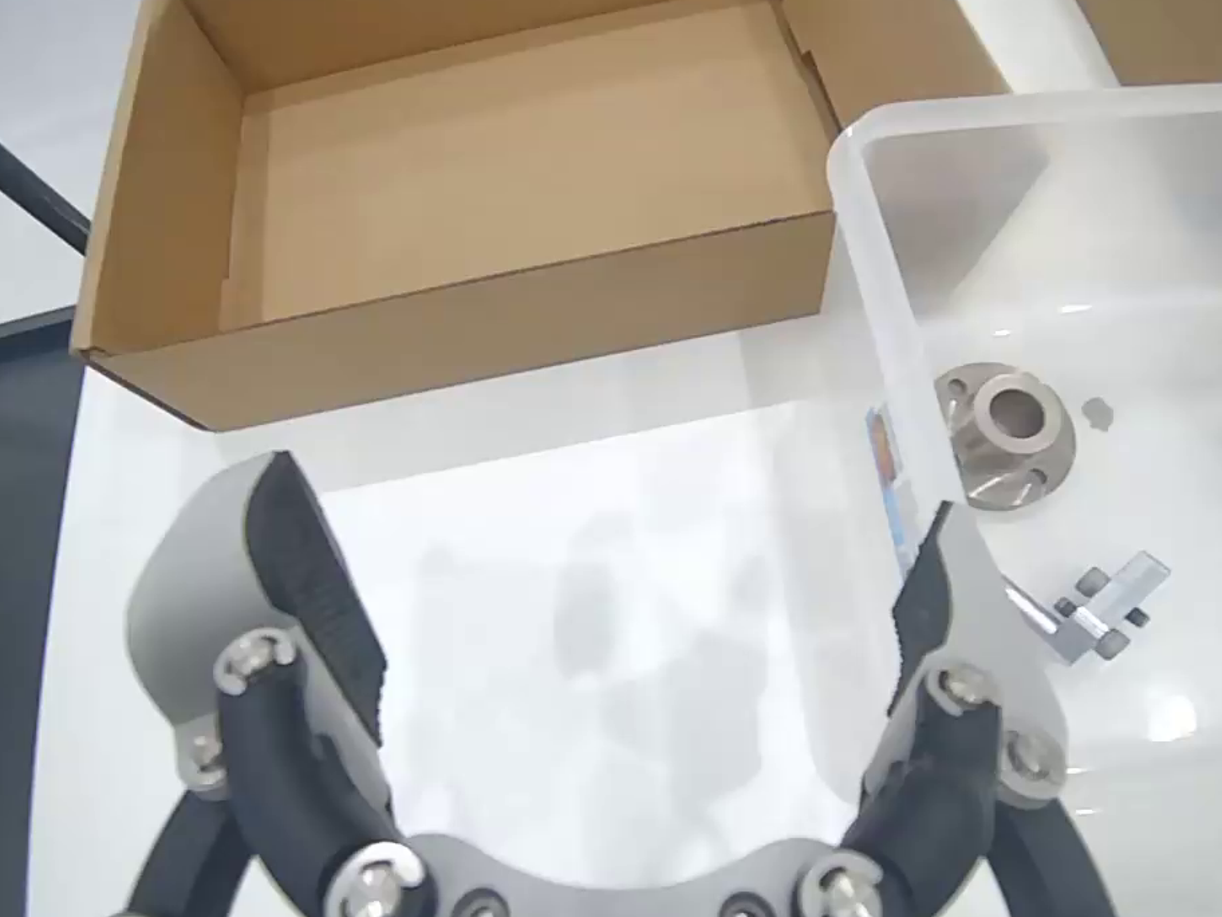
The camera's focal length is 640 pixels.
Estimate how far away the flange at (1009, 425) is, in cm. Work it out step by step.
True size ≈ 5.3 cm
Edges: (992, 363), (1032, 504)
Size in the image = √((1032 − 992)² + (504 − 363)²) = 147 px
Distance = focal length × true size ÷ size in the image = 640 × 5.3 ÷ 147 = 23.1 cm
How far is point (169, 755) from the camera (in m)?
0.234
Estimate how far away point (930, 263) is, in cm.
22.0
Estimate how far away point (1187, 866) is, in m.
0.188
